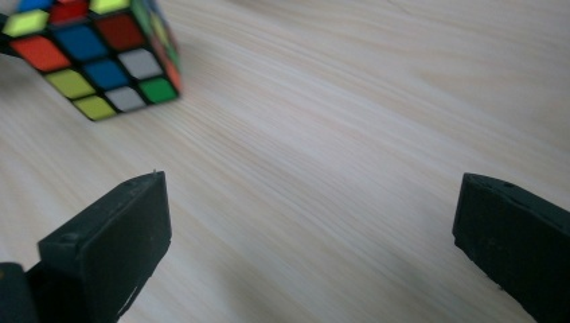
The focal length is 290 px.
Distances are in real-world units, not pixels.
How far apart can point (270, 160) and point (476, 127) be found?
0.335 ft

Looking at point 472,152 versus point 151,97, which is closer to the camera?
point 472,152

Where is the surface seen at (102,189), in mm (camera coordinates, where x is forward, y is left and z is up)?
(147, 92, -14)

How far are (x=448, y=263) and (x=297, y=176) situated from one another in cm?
7.1

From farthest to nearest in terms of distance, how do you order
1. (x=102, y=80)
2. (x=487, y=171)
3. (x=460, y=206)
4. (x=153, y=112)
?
(x=153, y=112) → (x=102, y=80) → (x=487, y=171) → (x=460, y=206)

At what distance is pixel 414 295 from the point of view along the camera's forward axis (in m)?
0.11

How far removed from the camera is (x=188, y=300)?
0.12 m

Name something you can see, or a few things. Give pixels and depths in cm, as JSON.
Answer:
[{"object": "cube", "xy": [94, 54], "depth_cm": 13.9}]

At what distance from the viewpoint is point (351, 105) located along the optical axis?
15.7cm

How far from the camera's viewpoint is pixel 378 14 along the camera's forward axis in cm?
19.5

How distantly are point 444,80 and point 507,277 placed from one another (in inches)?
4.73

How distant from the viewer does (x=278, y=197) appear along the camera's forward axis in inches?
5.31

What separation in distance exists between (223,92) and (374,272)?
0.12 metres

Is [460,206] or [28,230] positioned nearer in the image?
[460,206]

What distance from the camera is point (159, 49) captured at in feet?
0.50

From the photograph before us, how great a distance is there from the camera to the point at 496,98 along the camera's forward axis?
0.15m

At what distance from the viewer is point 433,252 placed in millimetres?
115

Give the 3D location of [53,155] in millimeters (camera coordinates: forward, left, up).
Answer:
(163, 130, 3)
